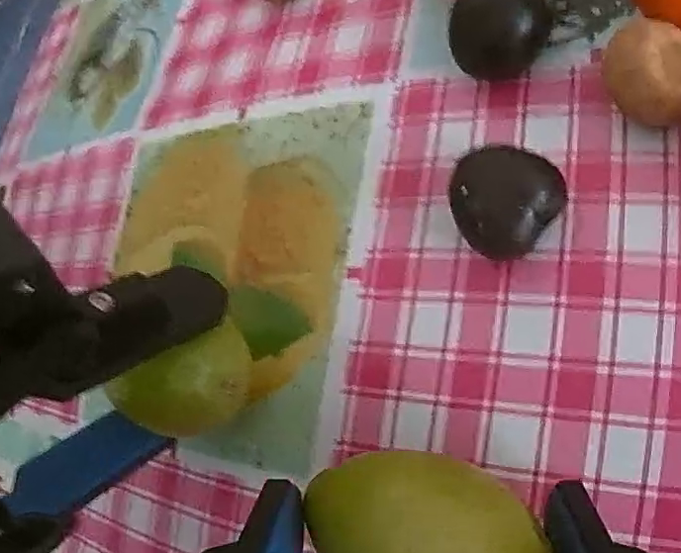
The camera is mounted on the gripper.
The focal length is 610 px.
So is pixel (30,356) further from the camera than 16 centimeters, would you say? no
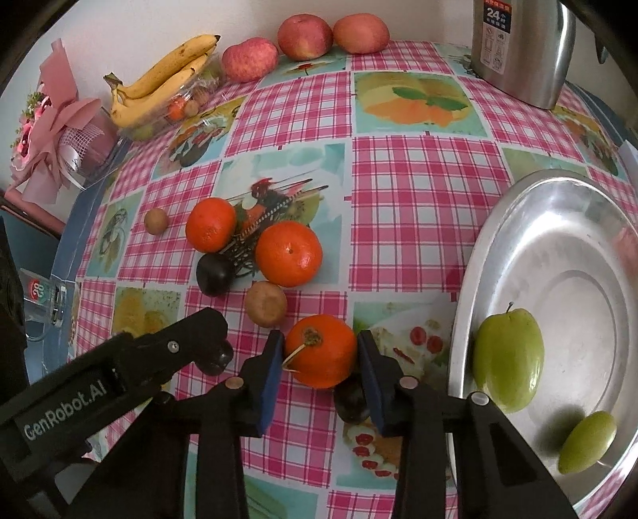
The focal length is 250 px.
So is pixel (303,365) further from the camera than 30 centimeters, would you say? no
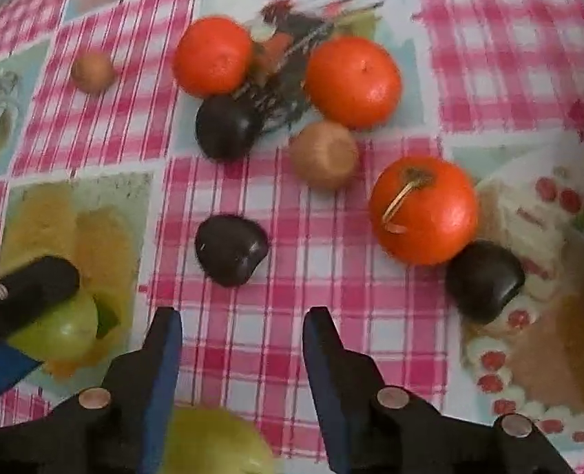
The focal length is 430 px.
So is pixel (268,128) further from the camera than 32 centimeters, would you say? no
